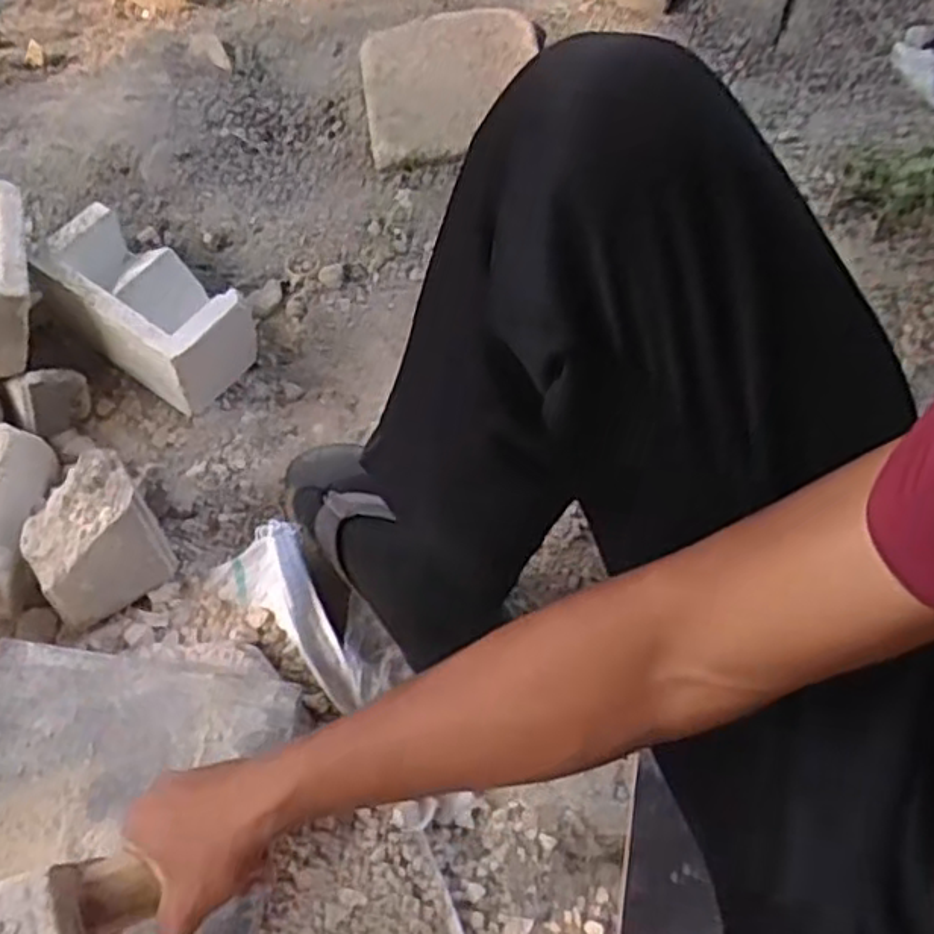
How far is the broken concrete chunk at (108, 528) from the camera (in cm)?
76.6
